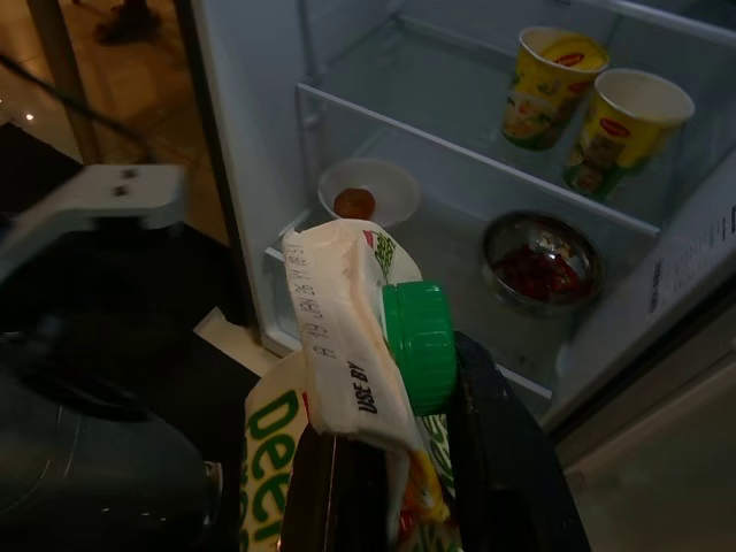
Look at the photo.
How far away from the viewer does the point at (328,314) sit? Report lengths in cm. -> approximately 7.6 centimeters
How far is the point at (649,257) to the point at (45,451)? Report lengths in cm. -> approximately 52.9 centimeters
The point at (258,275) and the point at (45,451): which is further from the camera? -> the point at (258,275)
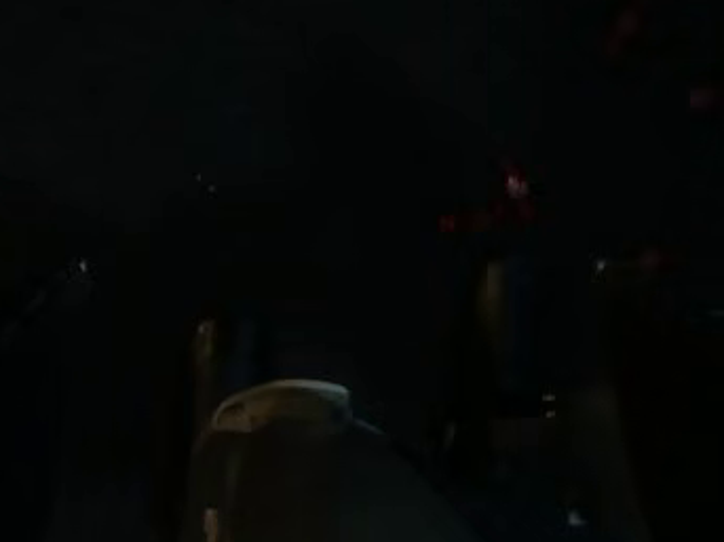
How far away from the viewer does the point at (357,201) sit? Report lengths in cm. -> approximately 65.0 centimeters
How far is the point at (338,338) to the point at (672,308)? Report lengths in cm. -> approximately 57.1 centimeters
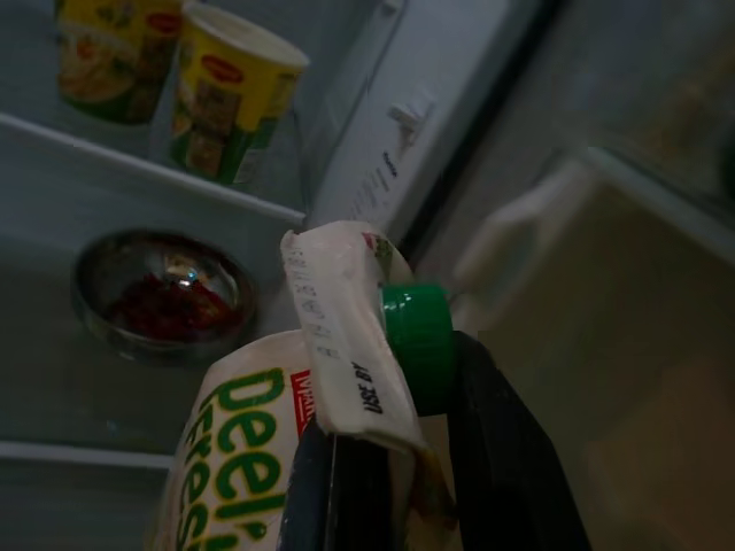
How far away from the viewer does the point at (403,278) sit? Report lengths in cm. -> approximately 11.8 centimeters
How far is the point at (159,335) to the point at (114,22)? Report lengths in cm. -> approximately 26.8 centimeters
